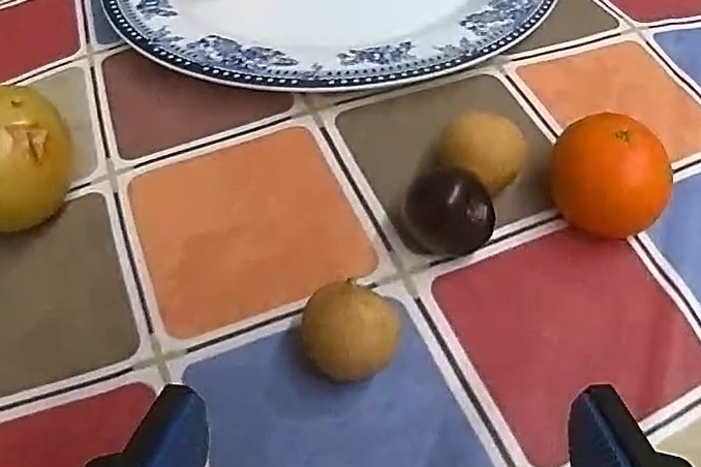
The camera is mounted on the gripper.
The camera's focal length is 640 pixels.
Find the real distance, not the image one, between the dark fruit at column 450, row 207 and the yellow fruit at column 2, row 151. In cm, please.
roughly 13.4 cm
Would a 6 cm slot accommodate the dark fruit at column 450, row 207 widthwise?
yep
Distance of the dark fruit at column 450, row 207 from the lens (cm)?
roughly 17.8 cm
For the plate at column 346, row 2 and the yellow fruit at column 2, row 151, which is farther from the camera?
the plate
